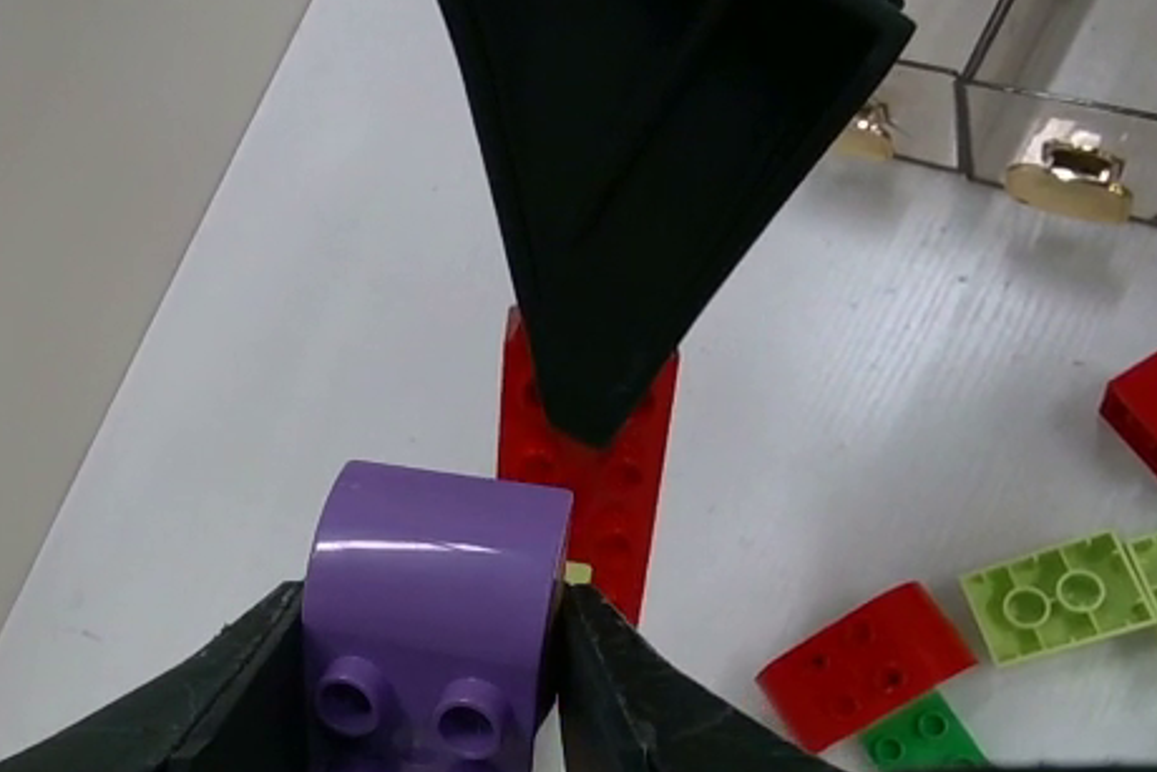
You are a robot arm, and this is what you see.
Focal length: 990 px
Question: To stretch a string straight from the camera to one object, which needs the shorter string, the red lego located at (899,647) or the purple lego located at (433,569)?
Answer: the purple lego

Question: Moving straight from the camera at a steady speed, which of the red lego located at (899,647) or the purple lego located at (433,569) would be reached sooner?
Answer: the purple lego

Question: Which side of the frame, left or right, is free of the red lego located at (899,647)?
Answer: left

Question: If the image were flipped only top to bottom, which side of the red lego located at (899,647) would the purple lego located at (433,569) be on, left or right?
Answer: left

